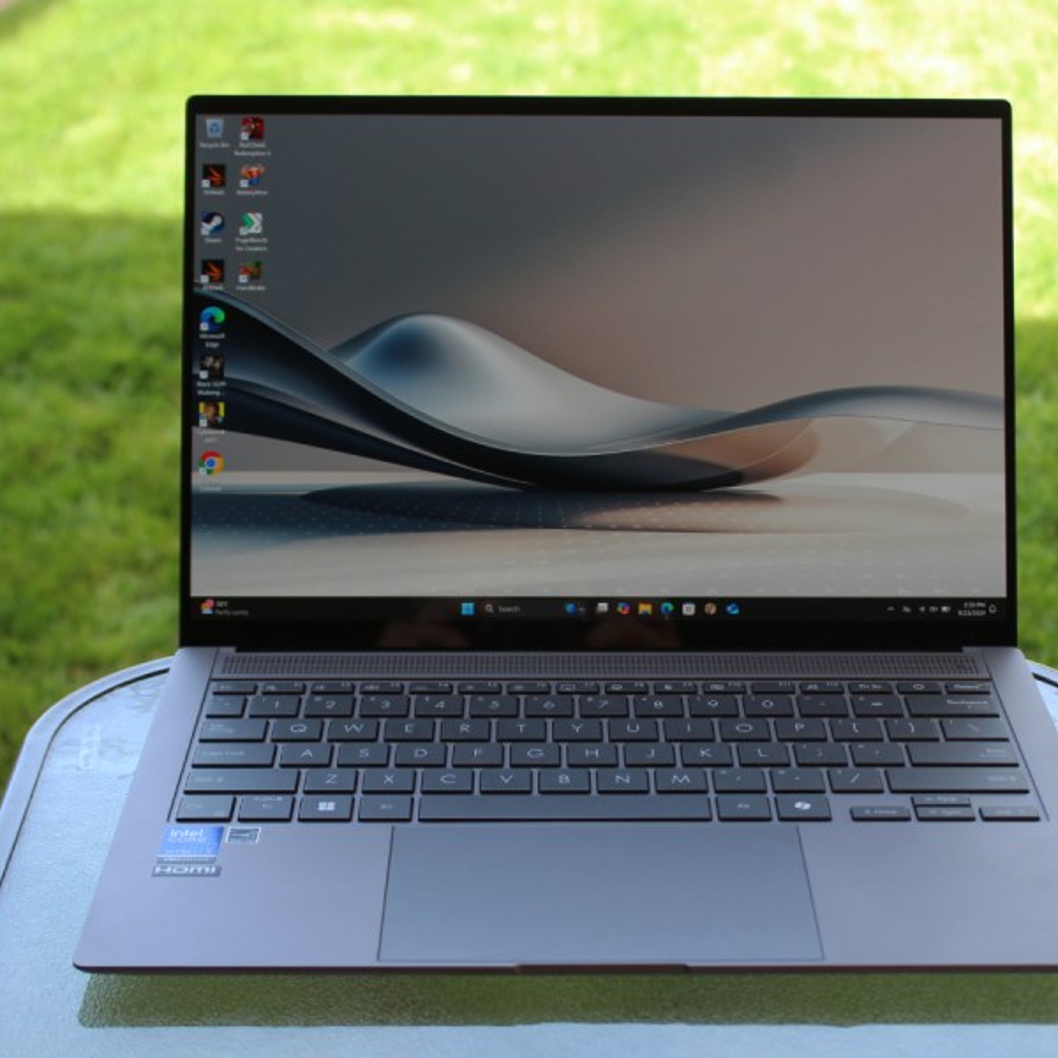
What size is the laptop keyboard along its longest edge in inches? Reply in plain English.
Based on the photo, the length of the laptop keyboard is estimated at 10.9 inches.
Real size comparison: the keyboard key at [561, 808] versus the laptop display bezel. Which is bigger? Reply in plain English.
Regardless of how they appear in the image, the bigger of the keyboard key at [561, 808] and the laptop display bezel is the laptop display bezel.
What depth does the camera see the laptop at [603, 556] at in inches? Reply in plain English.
The laptop at [603, 556] appears at a camera distance of 30.1 inches.
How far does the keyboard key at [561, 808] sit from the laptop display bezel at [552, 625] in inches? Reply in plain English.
The straight-line distance between the laptop display bezel at [552, 625] and the keyboard key at [561, 808] is 3.6 inches.
